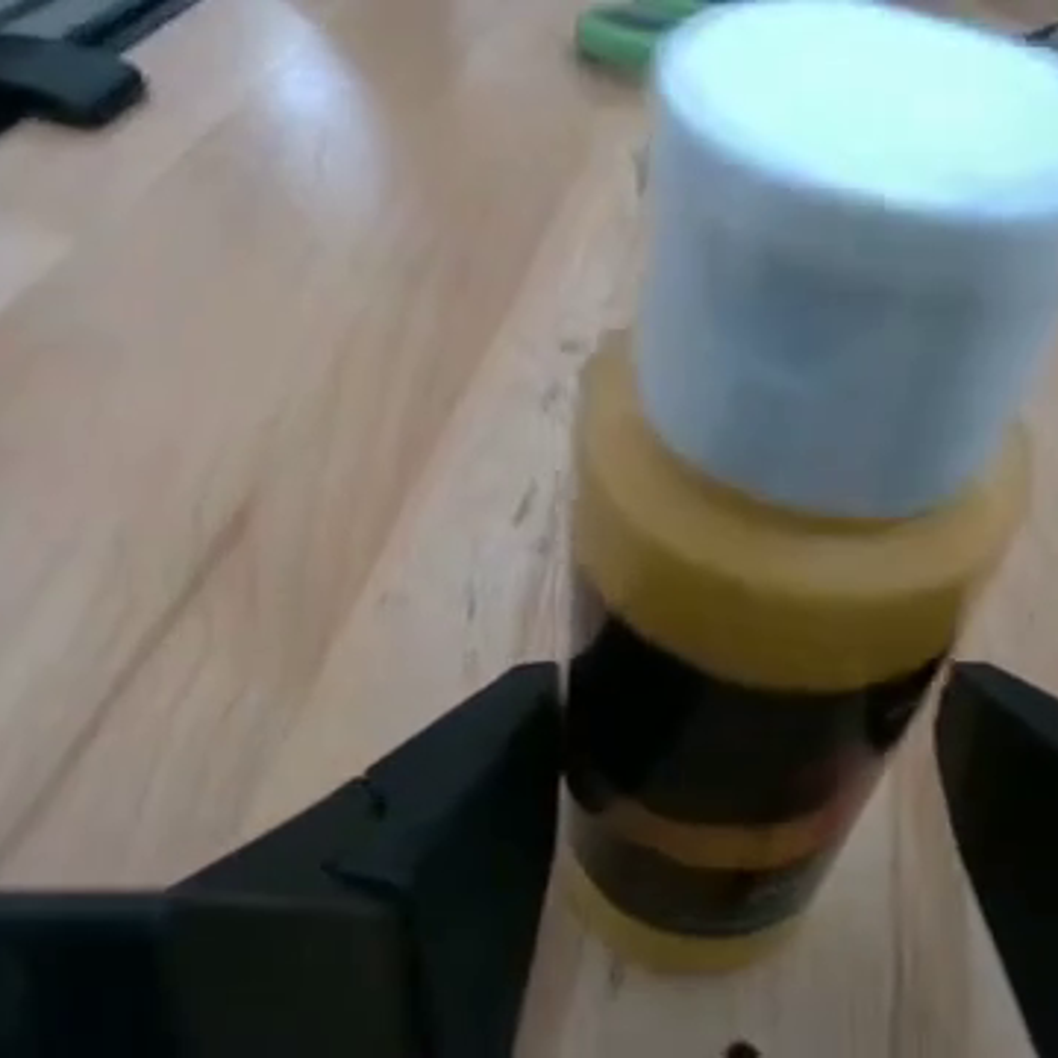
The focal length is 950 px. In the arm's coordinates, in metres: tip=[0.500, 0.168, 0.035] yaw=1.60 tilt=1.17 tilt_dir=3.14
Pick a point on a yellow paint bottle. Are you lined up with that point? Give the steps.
Yellow paint bottle: at (794, 504)
Spot straight below the gripper: (721, 813)
Gap right in the image ≈ -0.006 m (as if seen from straight overhead; perspective puts the point's pixel right of the landing spot)
Gap up in the image ≈ -0.023 m (as if seen from straight overhead; perspective puts the point's pixel above the landing spot)
Image right, in the arm's axes = (cos(yaw), sin(yaw)) = (cos(1.60), sin(1.60)) = (-0.029, 1.000)
Image up, in the arm's axes = (-sin(yaw), cos(yaw)) = (-1.000, -0.029)
Move = gap right × image right + gap up × image up = -0.006 × (-0.029, 1.000) + (-0.023) × (-1.000, -0.029) = (0.023, -0.005) m
New position = tip + move = (0.500, 0.168) + (0.023, -0.005) = (0.523, 0.163) m
Length of the move = √(0.023² + (-0.005)²) = 0.024 m
Lined up (within 0.02 m)? 0.024 ≥ 0.02, so no
